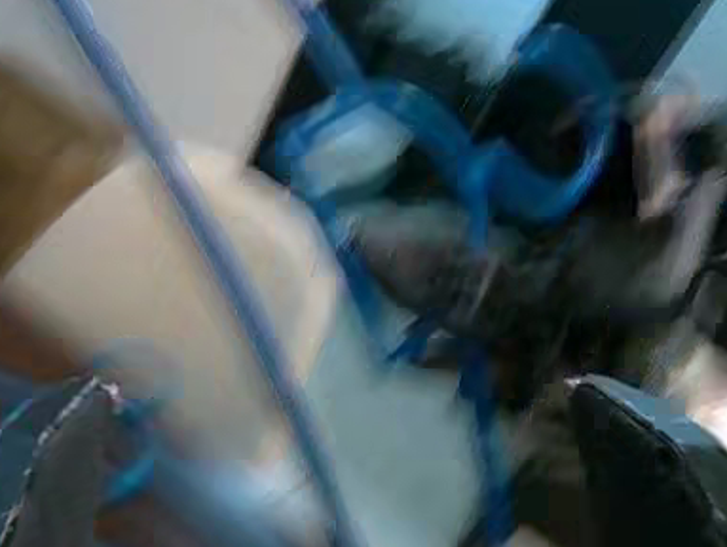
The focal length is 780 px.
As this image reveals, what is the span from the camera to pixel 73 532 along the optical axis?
8.7 cm

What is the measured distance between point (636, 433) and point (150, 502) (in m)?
0.376

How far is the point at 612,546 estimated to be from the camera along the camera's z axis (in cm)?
9.8

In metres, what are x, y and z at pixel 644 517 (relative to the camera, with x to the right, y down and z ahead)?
(0.032, 0.028, 0.091)

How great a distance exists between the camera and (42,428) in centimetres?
8.4

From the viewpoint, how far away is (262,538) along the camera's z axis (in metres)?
0.442

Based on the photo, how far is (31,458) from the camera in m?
0.078

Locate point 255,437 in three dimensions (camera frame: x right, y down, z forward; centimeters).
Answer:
(-8.8, 13.2, 61.1)

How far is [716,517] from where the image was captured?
78 mm

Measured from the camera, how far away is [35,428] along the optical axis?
8.4 cm

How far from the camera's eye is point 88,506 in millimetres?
95

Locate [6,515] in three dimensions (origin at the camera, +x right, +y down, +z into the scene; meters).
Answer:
(-0.034, 0.023, 0.070)

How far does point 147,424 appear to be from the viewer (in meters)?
0.479
